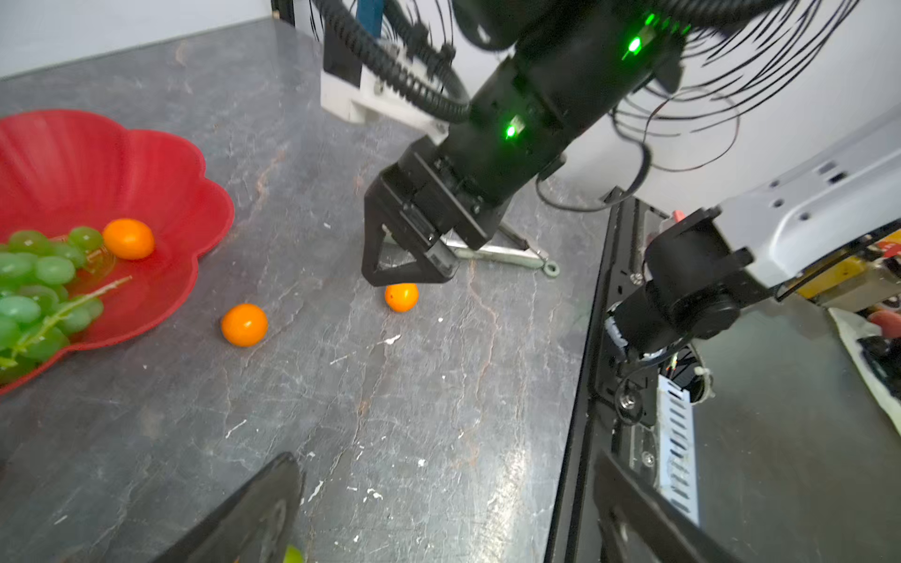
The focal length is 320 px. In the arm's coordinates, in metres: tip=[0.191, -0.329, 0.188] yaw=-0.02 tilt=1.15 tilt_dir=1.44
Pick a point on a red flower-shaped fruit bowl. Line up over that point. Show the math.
Red flower-shaped fruit bowl: at (89, 172)
Going straight down, the gripper lands at: (385, 517)
Gap right in the picture: about -0.305 m
Gap up in the picture: about 0.244 m
Picture right, in the arm's axes = (cos(yaw), sin(yaw)) = (cos(-0.02), sin(-0.02)) = (1.000, -0.020)
Picture up, in the arm's axes = (-sin(yaw), cos(yaw)) = (0.020, 1.000)
Move = gap right * picture right + gap up * picture up = -0.305 * (1.000, -0.020) + 0.244 * (0.020, 1.000) = (-0.300, 0.250) m
Target = tip + move = (0.191, -0.329) + (-0.300, 0.250) = (-0.109, -0.079) m
Length of the move = sqrt((-0.300)^2 + 0.250^2) = 0.391 m
Lined up already (within 0.02 m)? 0.391 >= 0.02, so no
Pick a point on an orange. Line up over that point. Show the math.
Orange: at (129, 243)
Going straight down, the gripper lands at: (385, 517)
Gap right in the picture: about -0.231 m
Gap up in the picture: about 0.170 m
Picture right, in the arm's axes = (cos(yaw), sin(yaw)) = (cos(-0.02), sin(-0.02)) = (1.000, -0.020)
Picture up, in the arm's axes = (-sin(yaw), cos(yaw)) = (0.020, 1.000)
Move = gap right * picture right + gap up * picture up = -0.231 * (1.000, -0.020) + 0.170 * (0.020, 1.000) = (-0.228, 0.175) m
Target = tip + move = (0.191, -0.329) + (-0.228, 0.175) = (-0.037, -0.154) m
Length of the move = sqrt((-0.228)^2 + 0.175^2) = 0.287 m
Lined up already (within 0.02 m)? 0.287 >= 0.02, so no
